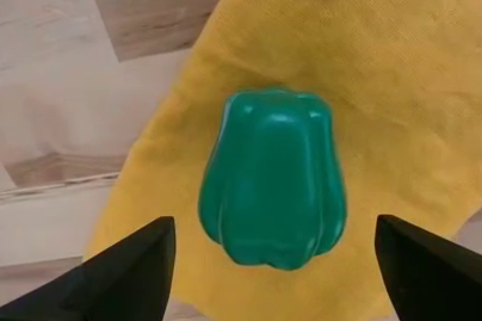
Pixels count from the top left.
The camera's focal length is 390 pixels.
Measured point to point, the green toy pepper at (275, 179) and the yellow cloth at (427, 59) are 6.2 cm apart.
The true width of the green toy pepper is 4.2 cm.
